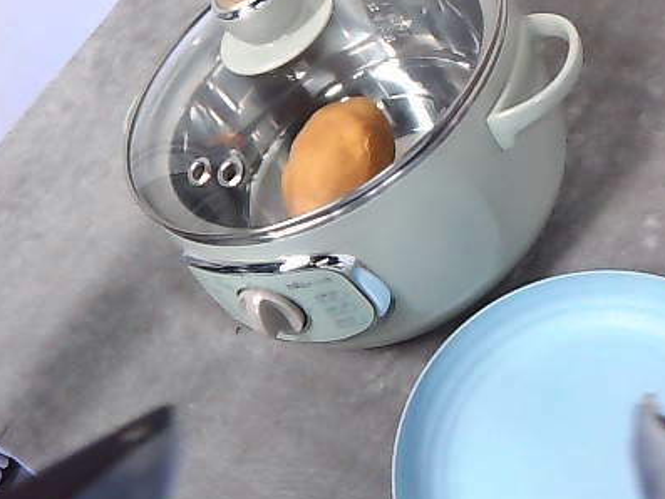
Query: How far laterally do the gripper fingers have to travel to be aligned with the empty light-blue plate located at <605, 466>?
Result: 98 millimeters to the right.
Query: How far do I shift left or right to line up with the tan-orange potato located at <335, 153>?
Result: 40 millimeters to the left.
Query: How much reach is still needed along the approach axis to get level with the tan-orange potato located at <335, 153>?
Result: 311 millimeters.
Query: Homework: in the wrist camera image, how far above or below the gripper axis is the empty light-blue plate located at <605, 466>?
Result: 149 millimeters down.
